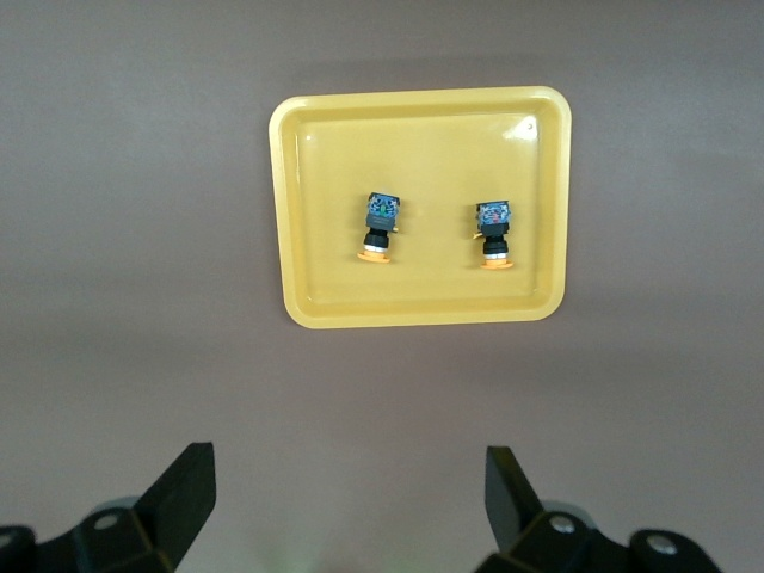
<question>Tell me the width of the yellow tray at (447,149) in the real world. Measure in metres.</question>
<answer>0.334 m</answer>
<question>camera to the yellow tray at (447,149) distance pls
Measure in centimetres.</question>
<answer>53.9 cm</answer>
